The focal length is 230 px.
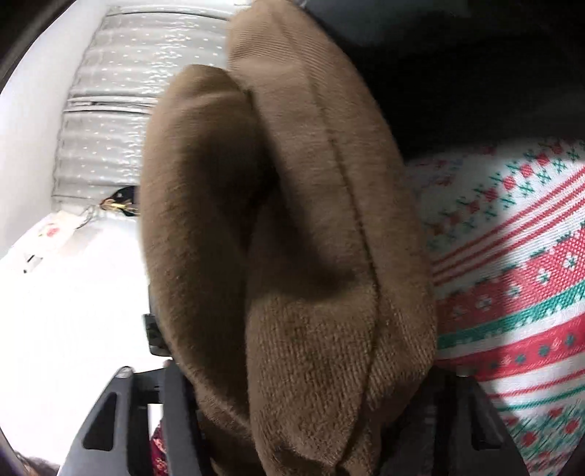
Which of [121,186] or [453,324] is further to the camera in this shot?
[121,186]

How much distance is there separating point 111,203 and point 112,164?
1.402ft

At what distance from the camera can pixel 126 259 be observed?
1623 millimetres

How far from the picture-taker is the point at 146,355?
1096 mm

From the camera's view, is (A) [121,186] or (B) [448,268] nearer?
(B) [448,268]

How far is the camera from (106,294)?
1239 mm

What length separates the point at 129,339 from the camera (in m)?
1.10

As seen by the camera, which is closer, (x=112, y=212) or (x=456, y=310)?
(x=456, y=310)

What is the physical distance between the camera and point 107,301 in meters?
1.21

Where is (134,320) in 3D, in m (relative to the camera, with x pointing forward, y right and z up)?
(1.234, -1.119, -0.452)

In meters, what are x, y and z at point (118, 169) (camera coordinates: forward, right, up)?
(1.726, -1.877, 0.925)

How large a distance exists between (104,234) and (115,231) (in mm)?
144

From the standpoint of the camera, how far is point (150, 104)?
4.865ft

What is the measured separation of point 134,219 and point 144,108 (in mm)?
1250

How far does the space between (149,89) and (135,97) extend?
171 mm

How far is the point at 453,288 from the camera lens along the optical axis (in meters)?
0.08
